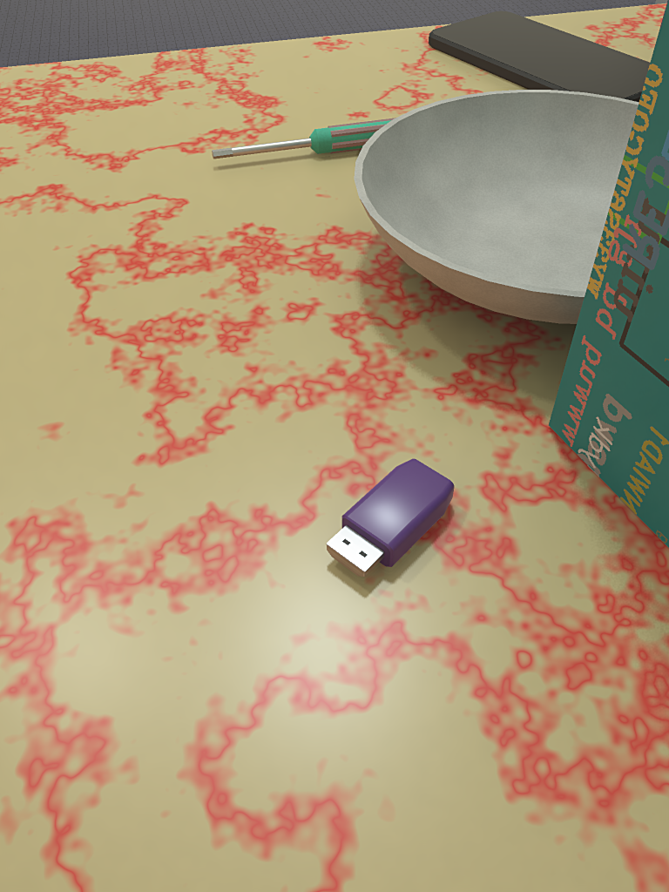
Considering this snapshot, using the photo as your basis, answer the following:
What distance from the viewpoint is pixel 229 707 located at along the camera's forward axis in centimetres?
18.3

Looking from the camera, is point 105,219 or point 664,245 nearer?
point 664,245

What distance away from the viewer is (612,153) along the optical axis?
0.338 meters

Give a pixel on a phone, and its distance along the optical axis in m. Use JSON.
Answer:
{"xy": [541, 56], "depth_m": 0.450}

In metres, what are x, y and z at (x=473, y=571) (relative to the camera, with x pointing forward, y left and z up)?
(0.210, -0.039, -0.035)

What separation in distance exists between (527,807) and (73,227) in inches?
11.69

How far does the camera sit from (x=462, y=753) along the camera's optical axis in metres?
0.175

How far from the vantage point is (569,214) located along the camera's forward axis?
332 mm

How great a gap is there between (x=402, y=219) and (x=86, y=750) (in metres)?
0.232

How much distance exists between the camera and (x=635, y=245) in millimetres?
186

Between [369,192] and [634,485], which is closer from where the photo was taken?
[634,485]

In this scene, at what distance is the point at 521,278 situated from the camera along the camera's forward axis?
299 millimetres

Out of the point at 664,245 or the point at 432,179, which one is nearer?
the point at 664,245

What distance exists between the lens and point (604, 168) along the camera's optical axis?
33.9cm

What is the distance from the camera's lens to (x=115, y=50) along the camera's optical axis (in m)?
2.684

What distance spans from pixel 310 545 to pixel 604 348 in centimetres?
10.1

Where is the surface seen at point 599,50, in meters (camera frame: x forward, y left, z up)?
(0.455, -0.162, 0.242)

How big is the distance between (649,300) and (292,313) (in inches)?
5.63
